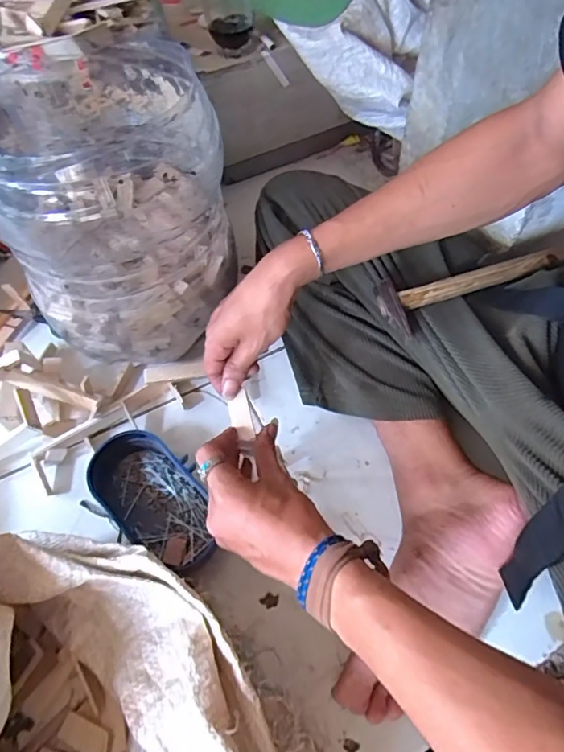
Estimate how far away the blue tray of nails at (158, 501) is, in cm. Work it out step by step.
Edges: (100, 446), (210, 556)
Physical span ≈ 16.0 cm
Apparent span = √((210 - 100)² + (556 - 446)²) = 156 px
Focal length ≈ 500 px
Depth = focal length × physical span / apparent span = 500 × 16.0 / 156 = 51.3 cm
